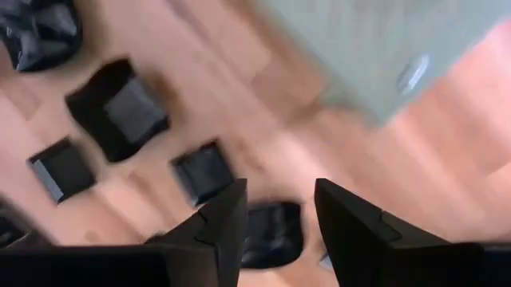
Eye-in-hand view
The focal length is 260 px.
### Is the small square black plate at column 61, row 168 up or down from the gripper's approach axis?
Shift down.

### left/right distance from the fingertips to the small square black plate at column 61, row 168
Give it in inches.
9.7 inches to the left or so.

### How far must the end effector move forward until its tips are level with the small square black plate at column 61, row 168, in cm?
17.5 centimetres ahead.

